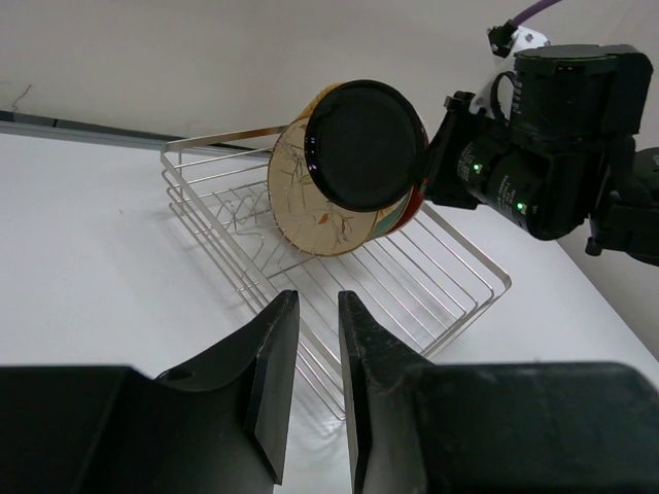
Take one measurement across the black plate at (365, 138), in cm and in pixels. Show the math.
Physical size ~ 14.5 cm
Edges: (343, 206), (383, 83)
Size in the image = sqrt((383 - 343)**2 + (206 - 83)**2) = 129 px
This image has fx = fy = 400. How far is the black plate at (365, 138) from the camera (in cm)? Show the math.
Distance from the camera = focal length * physical size / size in the image = 400 * 14.5 / 129 = 45.0 cm
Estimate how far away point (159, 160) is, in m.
0.64
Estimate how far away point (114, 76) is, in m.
0.60
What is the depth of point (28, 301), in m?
0.42
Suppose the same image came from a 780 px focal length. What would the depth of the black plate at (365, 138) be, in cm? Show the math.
Distance from the camera = focal length * physical size / size in the image = 780 * 14.5 / 129 = 87.7 cm
